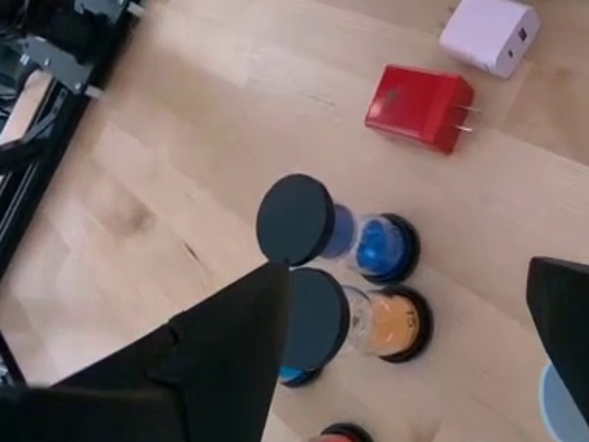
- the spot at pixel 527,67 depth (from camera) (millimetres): 286
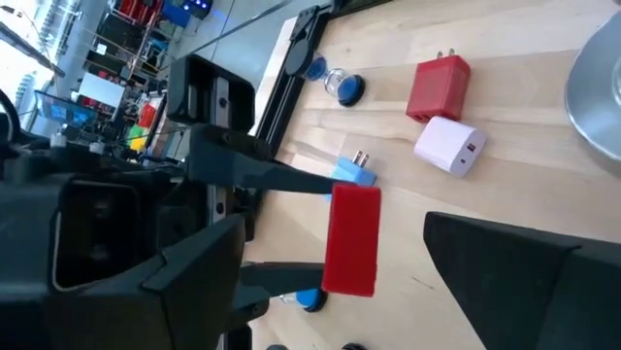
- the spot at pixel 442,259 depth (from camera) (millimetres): 97
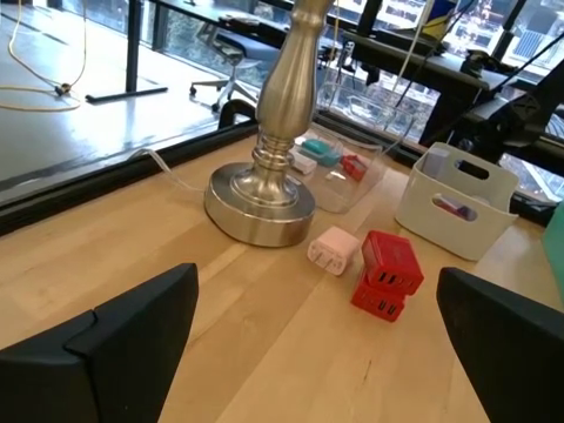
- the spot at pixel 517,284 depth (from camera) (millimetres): 484
